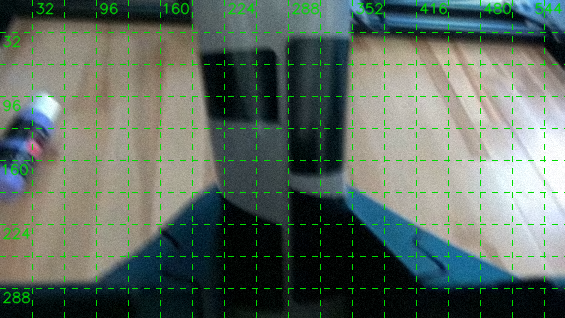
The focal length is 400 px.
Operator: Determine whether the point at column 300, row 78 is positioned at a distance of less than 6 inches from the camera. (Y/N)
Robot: Y
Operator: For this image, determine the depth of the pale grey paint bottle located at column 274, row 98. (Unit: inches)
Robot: 2.9
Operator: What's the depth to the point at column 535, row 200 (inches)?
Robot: 16.9
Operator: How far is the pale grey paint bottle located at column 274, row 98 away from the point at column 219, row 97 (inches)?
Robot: 0.4
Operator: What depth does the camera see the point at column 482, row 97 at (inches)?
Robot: 20.2
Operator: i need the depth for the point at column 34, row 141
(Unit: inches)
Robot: 13.1
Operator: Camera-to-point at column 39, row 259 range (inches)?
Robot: 11.9
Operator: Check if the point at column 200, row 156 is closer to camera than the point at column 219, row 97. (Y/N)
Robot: N
